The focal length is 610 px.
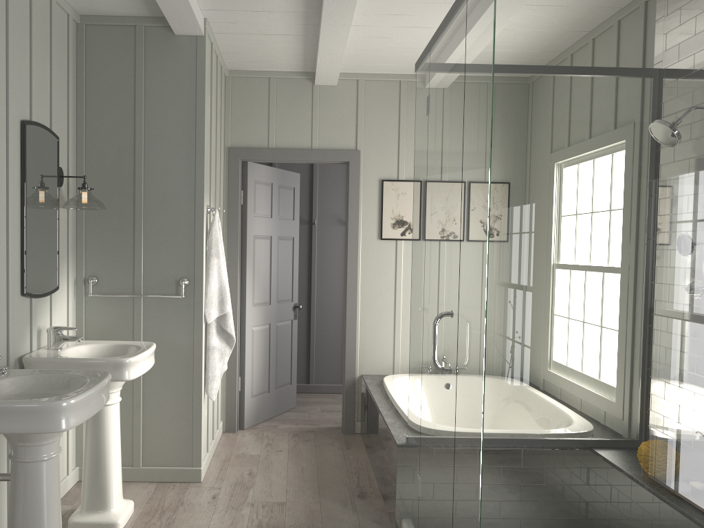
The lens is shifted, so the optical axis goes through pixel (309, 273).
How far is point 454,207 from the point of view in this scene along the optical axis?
7.30 feet

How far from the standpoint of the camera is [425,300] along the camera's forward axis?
2.69m

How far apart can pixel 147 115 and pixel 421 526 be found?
2689 millimetres

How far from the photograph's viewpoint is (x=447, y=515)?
224 centimetres

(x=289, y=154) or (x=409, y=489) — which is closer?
(x=409, y=489)

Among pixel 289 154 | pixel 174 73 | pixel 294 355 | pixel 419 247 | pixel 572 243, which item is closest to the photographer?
pixel 572 243

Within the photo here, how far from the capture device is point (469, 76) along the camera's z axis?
2045mm

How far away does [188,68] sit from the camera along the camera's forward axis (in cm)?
361

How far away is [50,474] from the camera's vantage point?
231 cm

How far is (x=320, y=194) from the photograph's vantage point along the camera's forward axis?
19.6 ft

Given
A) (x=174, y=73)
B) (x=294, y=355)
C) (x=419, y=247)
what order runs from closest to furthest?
(x=419, y=247)
(x=174, y=73)
(x=294, y=355)

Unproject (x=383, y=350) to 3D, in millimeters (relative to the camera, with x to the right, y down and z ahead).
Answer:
(575, 604, 4736)

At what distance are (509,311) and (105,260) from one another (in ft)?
8.47

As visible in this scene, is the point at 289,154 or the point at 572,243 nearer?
the point at 572,243

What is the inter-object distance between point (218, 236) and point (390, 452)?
1639 mm

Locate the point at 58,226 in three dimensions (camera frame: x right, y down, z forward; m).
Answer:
(-1.36, -0.26, 3.30)

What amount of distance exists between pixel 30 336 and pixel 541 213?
2.45 metres

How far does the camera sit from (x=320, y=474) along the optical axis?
3.88 m

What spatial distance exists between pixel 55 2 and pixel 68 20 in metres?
0.20

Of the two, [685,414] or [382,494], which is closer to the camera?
[685,414]

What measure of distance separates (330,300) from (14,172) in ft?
12.0

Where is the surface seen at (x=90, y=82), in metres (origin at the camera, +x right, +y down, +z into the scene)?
(-1.30, -1.13, 3.60)

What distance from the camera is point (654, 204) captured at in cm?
183
